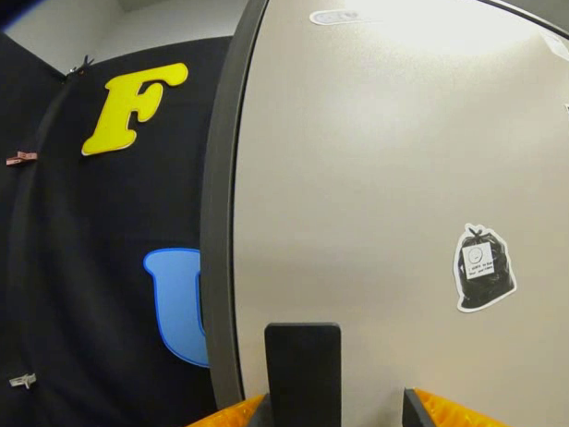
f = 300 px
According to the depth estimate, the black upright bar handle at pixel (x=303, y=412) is 104 millimeters from the camera.
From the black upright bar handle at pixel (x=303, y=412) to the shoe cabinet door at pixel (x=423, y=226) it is 115 millimeters.
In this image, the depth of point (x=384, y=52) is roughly 153 millimeters.
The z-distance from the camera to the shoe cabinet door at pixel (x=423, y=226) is 134 millimeters.
